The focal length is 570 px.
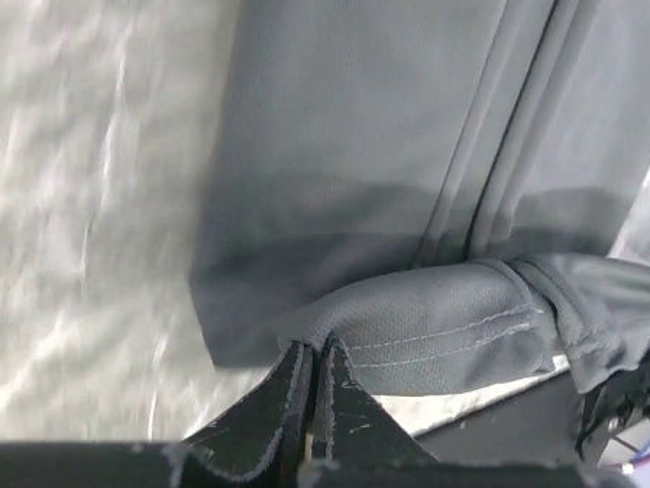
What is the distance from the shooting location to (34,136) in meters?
0.148

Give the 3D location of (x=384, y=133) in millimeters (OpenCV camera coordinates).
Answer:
(21, -38, 200)

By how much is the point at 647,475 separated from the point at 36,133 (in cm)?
57.7

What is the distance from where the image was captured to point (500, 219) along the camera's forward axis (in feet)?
0.804

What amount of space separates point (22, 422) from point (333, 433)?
139 millimetres

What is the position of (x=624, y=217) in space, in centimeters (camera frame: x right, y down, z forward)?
(16.1, -1.4, 29.9)

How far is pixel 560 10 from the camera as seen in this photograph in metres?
0.214

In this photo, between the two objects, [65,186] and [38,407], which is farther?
[38,407]

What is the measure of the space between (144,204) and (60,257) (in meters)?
0.028

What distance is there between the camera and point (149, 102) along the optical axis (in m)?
0.159

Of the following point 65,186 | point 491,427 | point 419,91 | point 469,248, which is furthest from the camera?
point 491,427

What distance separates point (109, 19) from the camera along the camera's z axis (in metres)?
0.146

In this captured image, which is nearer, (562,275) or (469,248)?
(562,275)

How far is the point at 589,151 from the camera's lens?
0.852 feet

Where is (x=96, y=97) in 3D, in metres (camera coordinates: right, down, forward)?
(-0.059, -0.038, 0.152)

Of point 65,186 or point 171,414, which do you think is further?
point 171,414

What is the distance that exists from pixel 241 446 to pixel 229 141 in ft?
0.377

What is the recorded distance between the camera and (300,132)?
0.184m

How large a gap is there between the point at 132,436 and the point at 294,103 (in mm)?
130

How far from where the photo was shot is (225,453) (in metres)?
0.074

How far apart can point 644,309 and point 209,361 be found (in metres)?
0.184

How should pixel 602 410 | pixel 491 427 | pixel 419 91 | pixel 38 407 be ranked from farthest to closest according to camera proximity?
pixel 602 410
pixel 491 427
pixel 419 91
pixel 38 407

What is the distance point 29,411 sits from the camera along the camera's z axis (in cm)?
17.8
